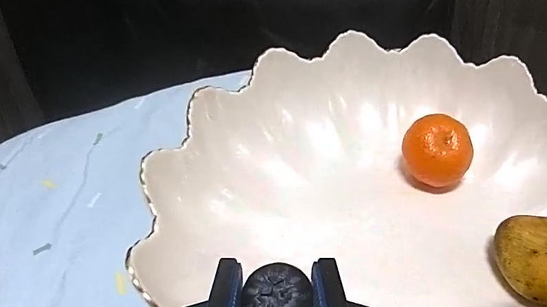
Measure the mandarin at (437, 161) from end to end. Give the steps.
Actual size ≈ 4.9 cm
Opposite edges: (437, 113), (437, 190)
Size in the image = 190 − 113 = 77 px
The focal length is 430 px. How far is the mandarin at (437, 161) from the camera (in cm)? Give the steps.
Depth = focal length × actual size / size in the image = 430 × 4.9 / 77 = 27.4 cm
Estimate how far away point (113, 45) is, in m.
0.519
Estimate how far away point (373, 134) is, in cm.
30.2
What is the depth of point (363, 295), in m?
0.220
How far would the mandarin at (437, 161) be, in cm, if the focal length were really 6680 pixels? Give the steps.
Depth = focal length × actual size / size in the image = 6680 × 4.9 / 77 = 425.1 cm
